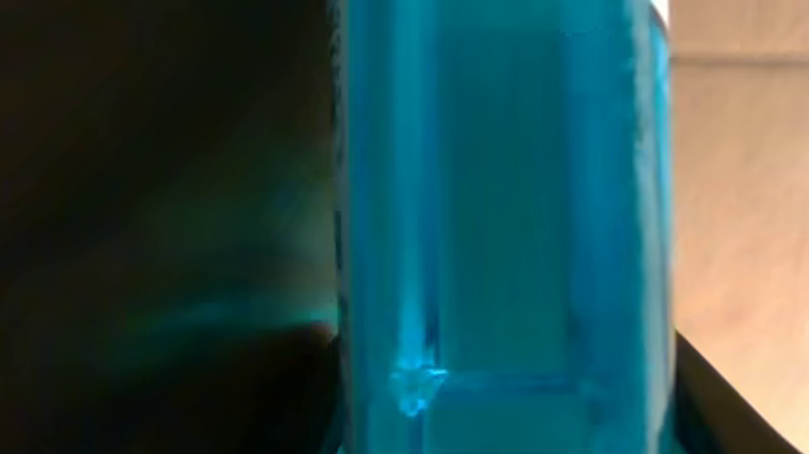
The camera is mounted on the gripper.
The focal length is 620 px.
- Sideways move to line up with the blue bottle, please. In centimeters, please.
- Left by 0.2 cm
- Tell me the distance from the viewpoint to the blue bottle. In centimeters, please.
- 6.2 cm
